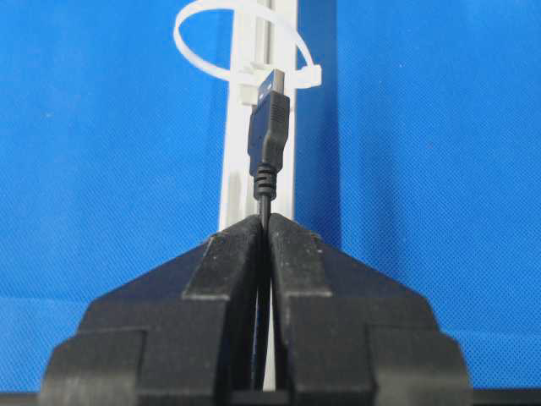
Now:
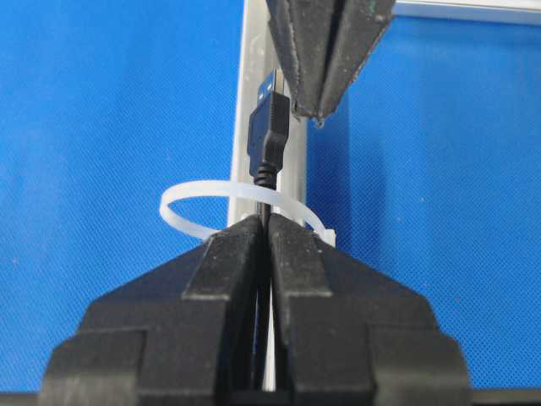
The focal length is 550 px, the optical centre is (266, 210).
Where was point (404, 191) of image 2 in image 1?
[385, 59]
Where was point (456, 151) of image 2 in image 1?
[432, 27]
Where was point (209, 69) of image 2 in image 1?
out of view
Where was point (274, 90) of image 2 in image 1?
on the gripper
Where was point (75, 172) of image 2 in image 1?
[98, 45]
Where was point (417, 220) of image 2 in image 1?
[396, 82]
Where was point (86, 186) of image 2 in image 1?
[108, 55]
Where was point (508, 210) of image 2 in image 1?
[476, 74]
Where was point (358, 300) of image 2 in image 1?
on the gripper
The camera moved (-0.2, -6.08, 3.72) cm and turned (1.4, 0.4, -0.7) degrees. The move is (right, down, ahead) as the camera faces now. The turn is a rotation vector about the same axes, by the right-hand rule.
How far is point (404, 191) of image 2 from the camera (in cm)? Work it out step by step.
In image 1: (385, 59)
Lens distortion: small
With the camera's turn undone = (385, 59) rotated by (-1.4, -0.4, 0.7) degrees = (382, 75)
Parallax in y = 75 - 191 = -116 px
Pixels from centre = 75 - 210 = -135 px
Depth = (focal length × move down - pixels from centre × move ahead) / parallax = (550 × (-6.08) - (-135) × 3.72) / (-116) = (-3344 - (-502.2)) / (-116) = -2841.8 / (-116) = 24.5 cm
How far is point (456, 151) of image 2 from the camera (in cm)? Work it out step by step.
In image 1: (432, 27)
Lens distortion: small
With the camera's turn undone = (432, 27) rotated by (-1.4, -0.4, 0.7) degrees = (429, 44)
Parallax in y = 44 - 151 = -107 px
Pixels from centre = 44 - 210 = -166 px
Depth = (focal length × move down - pixels from centre × move ahead) / parallax = (550 × (-6.08) - (-166) × 3.72) / (-107) = (-3344 - (-617.52)) / (-107) = -2726.48 / (-107) = 25.5 cm
